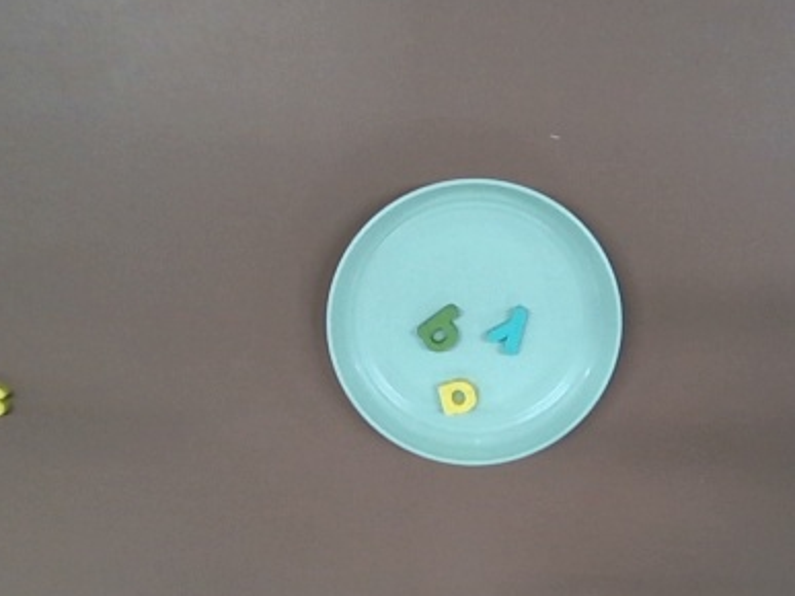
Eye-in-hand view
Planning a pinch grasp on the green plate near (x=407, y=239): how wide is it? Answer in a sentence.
Width-wise, the green plate near (x=407, y=239) comes in at 7.9 in.
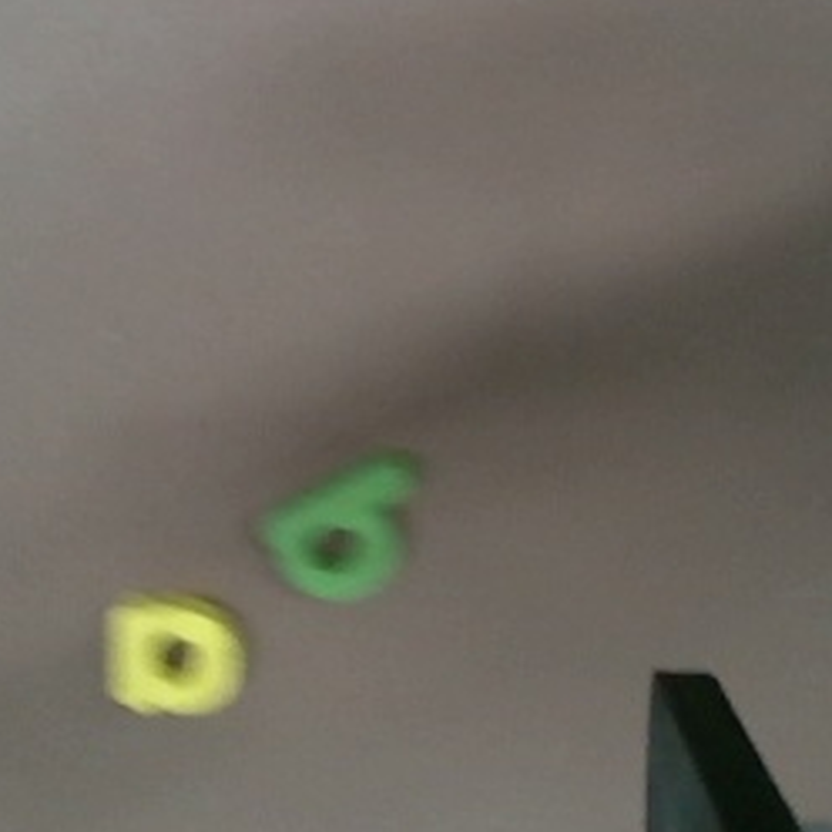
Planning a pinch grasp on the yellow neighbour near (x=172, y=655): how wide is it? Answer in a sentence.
Width-wise, the yellow neighbour near (x=172, y=655) comes in at 1.3 in.
